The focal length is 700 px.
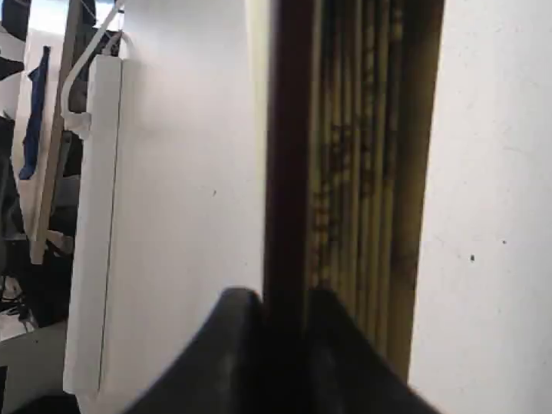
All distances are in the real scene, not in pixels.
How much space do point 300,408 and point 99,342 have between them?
0.80 meters

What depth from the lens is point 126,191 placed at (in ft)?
2.62

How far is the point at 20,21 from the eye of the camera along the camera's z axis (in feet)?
11.07

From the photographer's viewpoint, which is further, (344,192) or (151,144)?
(151,144)

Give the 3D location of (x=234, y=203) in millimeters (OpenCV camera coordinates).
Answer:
(-28, -3, 472)

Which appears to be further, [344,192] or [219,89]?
[219,89]

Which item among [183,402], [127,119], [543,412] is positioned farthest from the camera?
[127,119]

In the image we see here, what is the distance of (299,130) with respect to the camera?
9.2 cm

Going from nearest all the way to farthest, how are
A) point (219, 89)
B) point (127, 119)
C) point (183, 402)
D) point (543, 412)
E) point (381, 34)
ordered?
point (183, 402), point (381, 34), point (543, 412), point (219, 89), point (127, 119)

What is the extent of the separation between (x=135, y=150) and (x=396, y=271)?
680mm

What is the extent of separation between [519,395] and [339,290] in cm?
13.6

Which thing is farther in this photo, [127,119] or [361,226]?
[127,119]

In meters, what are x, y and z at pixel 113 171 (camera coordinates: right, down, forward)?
(-0.205, -0.045, 0.877)

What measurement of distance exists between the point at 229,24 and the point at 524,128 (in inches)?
12.99

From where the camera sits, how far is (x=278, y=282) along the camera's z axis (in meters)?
0.10

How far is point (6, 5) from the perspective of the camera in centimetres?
334.8

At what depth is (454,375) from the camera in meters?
0.26

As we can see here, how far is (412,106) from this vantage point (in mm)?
110

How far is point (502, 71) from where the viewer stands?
0.771 feet

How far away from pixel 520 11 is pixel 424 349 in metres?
0.13

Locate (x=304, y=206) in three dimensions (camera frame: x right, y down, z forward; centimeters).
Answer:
(0.4, 0.0, 9.5)

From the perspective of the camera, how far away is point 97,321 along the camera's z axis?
837mm
